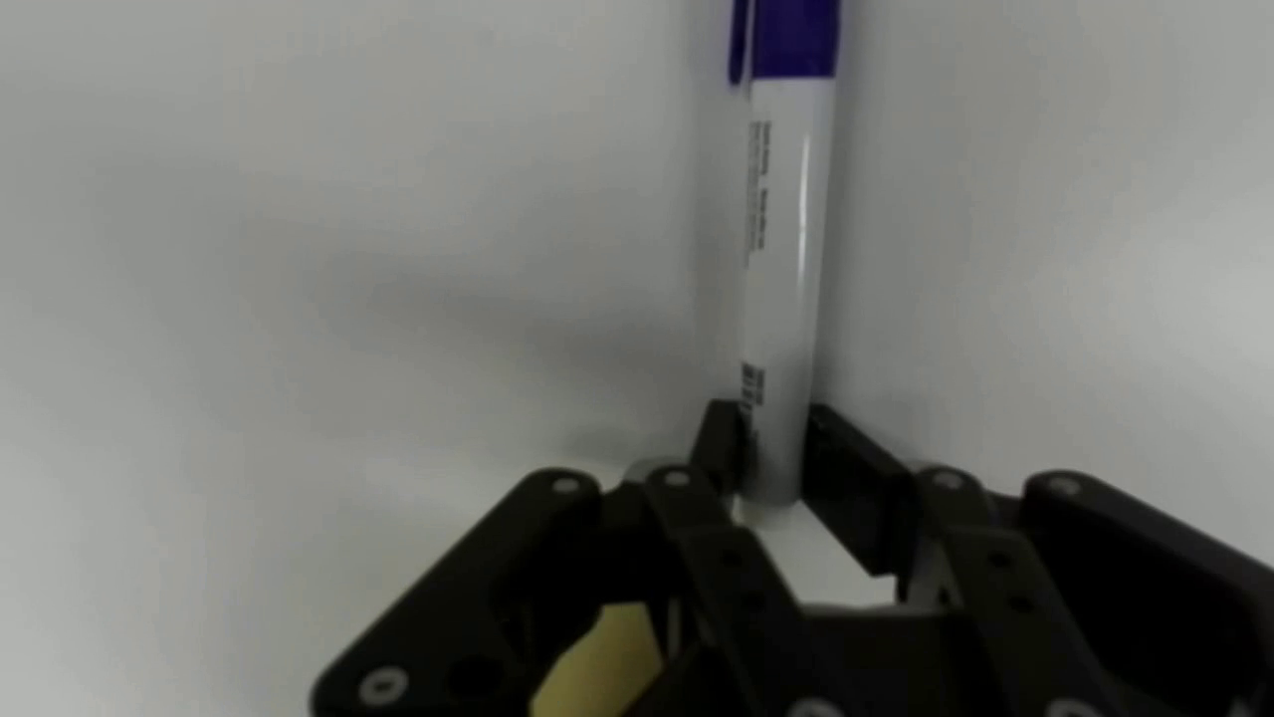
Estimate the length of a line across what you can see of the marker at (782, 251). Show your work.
Real size ≈ 1.5 cm
Edge pixels: (745, 250), (821, 253)
Size in pixels = √((821 − 745)² + (253 − 250)²) = 76 px
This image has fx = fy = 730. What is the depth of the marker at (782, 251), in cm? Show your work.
Depth = focal length × real size ÷ size in pixels = 730 × 1.5 ÷ 76 = 14.4 cm
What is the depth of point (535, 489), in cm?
12.2
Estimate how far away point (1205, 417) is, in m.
0.168
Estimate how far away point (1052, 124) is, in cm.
14.9
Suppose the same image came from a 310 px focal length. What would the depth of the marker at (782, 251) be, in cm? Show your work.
Depth = focal length × real size ÷ size in pixels = 310 × 1.5 ÷ 76 = 6.1 cm
